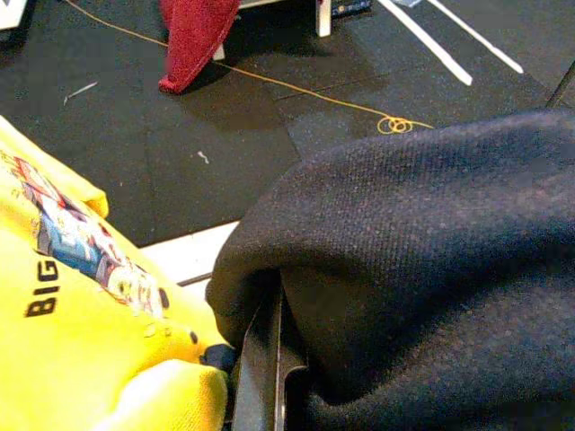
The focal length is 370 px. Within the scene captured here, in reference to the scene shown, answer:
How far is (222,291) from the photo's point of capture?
93 millimetres

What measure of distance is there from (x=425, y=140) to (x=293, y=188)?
26mm

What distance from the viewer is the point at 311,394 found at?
6.7 centimetres

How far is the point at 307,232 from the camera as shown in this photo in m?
0.064

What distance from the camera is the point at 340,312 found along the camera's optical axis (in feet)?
0.205

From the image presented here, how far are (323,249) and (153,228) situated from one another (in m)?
1.001

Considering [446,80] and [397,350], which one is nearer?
[397,350]

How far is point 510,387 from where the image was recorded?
5.3cm

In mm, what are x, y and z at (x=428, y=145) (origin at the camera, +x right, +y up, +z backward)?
(23, 11, -60)

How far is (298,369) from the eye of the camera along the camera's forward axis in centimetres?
6.7

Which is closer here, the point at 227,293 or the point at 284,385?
the point at 284,385

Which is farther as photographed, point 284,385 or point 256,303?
point 256,303

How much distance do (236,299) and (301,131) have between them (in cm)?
110.8

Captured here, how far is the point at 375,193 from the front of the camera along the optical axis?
0.061 meters

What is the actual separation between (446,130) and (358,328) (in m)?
0.037

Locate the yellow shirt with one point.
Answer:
[81,306]

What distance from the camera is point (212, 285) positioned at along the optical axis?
0.100 metres

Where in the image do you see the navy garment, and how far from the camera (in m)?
(422,261), 0.055 m

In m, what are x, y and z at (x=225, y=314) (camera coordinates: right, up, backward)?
(-0.017, -0.028, -0.099)
